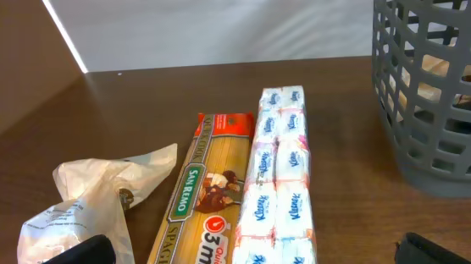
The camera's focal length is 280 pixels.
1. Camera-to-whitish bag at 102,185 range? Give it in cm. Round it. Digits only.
28
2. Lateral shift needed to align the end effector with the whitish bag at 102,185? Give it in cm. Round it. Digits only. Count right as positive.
-16
